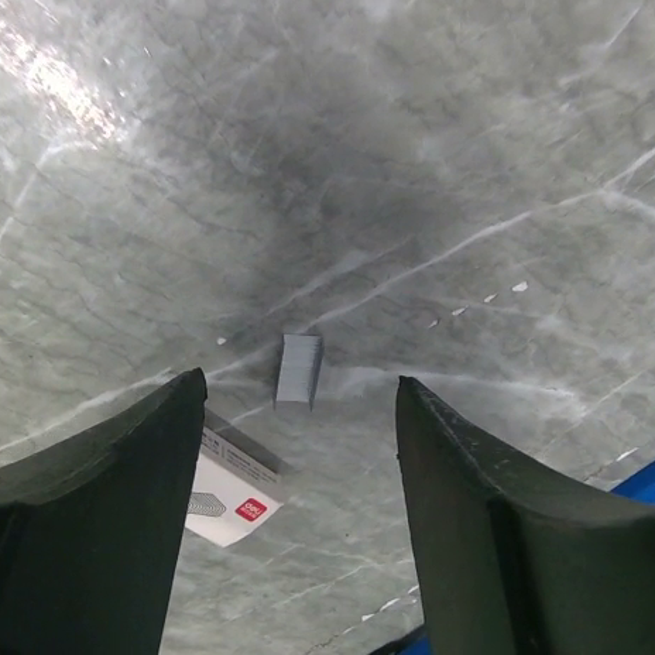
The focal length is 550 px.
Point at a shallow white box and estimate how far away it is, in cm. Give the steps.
Pixel: (236, 493)
Endpoints: (200, 534), (249, 457)
Size in the image = sqrt((249 - 200)^2 + (534 - 457)^2) = 91 px
Real size ≈ 3.2 cm
Distance from the camera = focal length * real size / size in the image = 550 * 3.2 / 91 = 19.3 cm
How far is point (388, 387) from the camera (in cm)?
18.9
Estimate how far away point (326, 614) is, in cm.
25.8
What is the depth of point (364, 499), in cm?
21.8
